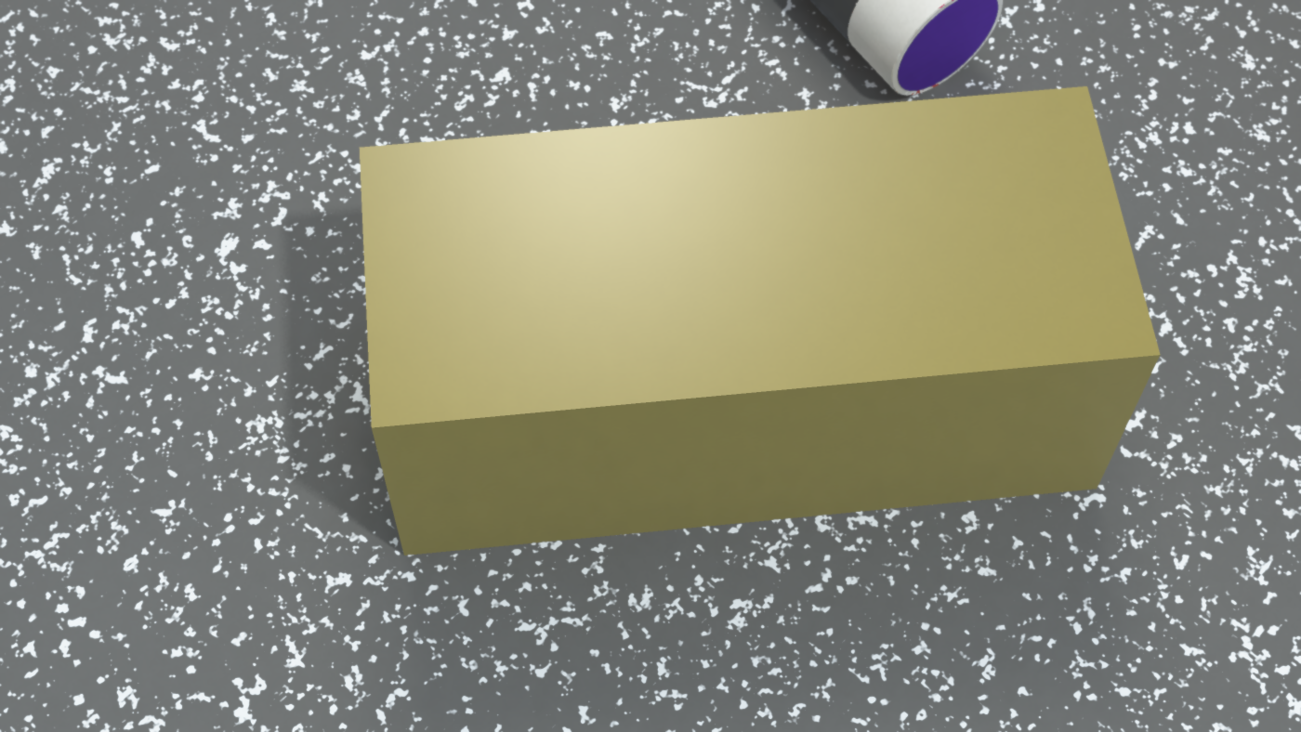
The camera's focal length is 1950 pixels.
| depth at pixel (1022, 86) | 37.0 centimeters. |
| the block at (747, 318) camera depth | 29.1 centimeters. |
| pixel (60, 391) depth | 33.6 centimeters. |
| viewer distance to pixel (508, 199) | 30.1 centimeters. |
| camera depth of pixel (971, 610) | 31.7 centimeters. |
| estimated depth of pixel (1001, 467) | 31.7 centimeters. |
